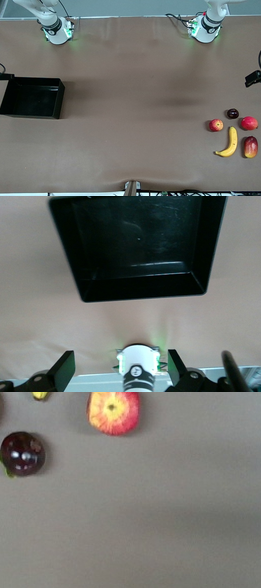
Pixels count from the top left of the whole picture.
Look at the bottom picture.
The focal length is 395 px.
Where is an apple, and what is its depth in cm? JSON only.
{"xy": [114, 408], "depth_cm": 47.9}
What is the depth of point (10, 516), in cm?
57.3
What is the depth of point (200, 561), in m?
0.57
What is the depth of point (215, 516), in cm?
56.0
